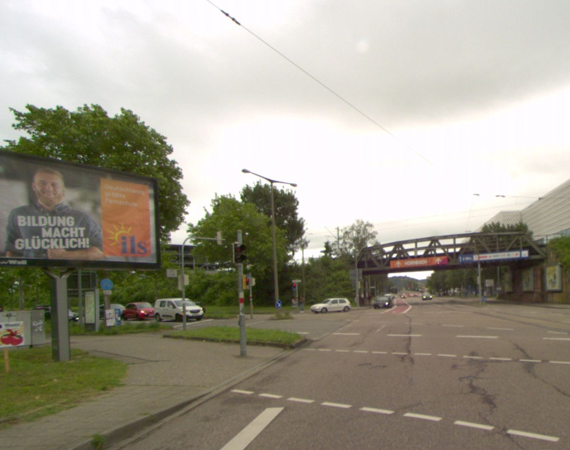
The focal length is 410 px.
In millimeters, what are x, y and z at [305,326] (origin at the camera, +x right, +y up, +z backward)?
(1256, -5792, -24067)

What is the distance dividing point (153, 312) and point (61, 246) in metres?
27.6

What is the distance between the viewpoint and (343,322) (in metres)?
24.9

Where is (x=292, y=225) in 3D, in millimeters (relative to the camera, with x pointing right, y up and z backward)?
(1479, -117, -59748)

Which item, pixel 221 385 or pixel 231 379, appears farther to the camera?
pixel 231 379

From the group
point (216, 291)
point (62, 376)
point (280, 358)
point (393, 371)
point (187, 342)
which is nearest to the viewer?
point (393, 371)

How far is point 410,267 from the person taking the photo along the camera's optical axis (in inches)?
2187

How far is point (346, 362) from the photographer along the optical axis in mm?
10330

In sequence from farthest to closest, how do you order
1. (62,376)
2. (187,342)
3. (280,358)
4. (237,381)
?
(187,342)
(280,358)
(62,376)
(237,381)

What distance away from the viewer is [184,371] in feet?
34.1

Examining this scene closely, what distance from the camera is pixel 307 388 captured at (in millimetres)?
7636

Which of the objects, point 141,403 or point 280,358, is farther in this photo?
point 280,358

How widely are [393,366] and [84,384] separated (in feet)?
20.2

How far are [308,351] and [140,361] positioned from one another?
15.2ft

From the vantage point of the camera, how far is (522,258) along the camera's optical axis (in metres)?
46.0

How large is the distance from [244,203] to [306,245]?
11924 millimetres

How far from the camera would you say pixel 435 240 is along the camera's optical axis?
52.1 m

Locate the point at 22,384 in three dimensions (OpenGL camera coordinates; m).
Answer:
(-4.97, -3.25, -9.60)

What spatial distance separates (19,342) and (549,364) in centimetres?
1129

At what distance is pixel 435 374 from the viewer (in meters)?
7.59

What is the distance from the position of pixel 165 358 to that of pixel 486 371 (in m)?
9.21

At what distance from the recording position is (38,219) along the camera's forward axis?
12955 mm
